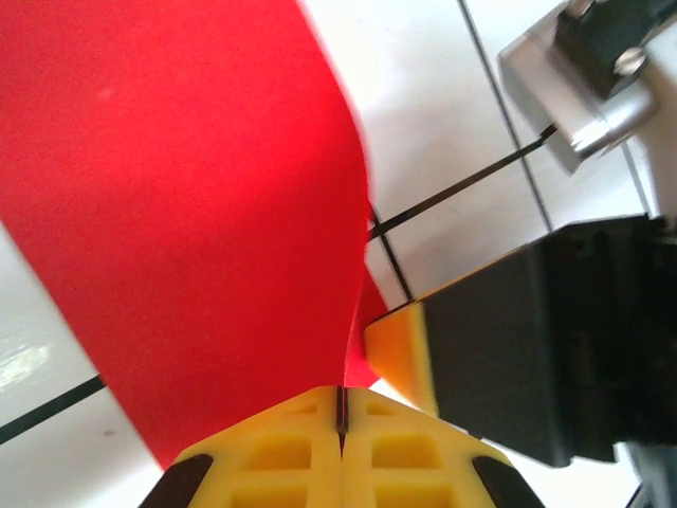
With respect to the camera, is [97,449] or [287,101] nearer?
[97,449]

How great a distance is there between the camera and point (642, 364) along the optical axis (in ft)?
0.32

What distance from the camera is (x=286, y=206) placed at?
149mm

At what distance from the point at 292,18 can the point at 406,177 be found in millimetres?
76

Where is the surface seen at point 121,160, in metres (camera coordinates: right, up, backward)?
(-0.065, 0.029, -0.125)

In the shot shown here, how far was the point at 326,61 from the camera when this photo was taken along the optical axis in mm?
163

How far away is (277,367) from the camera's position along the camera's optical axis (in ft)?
0.47

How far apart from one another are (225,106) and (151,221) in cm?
4.7

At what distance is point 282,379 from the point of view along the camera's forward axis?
142mm

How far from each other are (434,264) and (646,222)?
0.09 m

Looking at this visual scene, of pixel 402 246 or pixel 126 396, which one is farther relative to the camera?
pixel 402 246

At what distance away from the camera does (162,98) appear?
0.434ft

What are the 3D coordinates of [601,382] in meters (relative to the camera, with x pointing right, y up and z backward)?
(0.066, -0.032, -0.104)

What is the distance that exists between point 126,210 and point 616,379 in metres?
0.14

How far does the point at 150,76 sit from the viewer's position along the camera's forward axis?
5.16 inches

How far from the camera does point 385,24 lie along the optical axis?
179 mm

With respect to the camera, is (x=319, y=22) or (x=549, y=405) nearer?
(x=549, y=405)

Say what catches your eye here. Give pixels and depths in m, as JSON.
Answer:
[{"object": "red sheet", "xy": [190, 212], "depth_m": 0.133}]
